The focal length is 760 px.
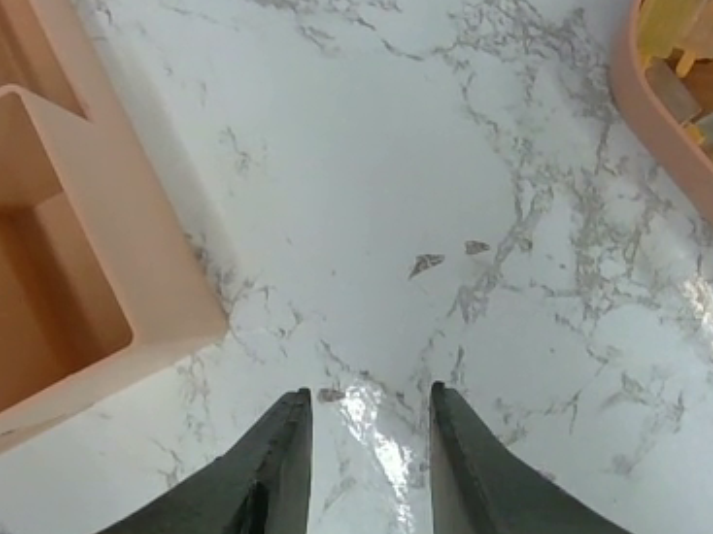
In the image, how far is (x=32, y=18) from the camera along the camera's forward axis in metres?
0.31

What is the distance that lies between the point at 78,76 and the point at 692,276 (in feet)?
0.77

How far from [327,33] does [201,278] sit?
107 millimetres

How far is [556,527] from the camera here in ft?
0.26

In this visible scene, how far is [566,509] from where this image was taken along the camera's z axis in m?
0.09

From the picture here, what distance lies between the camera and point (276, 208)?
30.0 cm

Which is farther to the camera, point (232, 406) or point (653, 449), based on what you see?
point (232, 406)

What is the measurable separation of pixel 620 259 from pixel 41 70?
0.23m

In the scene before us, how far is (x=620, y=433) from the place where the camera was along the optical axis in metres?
0.28

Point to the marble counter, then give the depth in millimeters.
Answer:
[385, 134], 296 millimeters

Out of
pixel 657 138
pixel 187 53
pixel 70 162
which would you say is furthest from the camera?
pixel 187 53

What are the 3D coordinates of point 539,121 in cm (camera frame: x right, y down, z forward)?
(6.9, -5.5, 28.9)

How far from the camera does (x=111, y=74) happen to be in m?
0.31

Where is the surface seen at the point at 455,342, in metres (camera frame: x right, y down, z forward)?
(0.038, 0.029, 0.289)

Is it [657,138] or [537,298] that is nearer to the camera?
[657,138]

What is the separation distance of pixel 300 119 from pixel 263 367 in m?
0.10

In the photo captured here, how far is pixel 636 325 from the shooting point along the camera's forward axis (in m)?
0.28

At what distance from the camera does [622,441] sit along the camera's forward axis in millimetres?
280
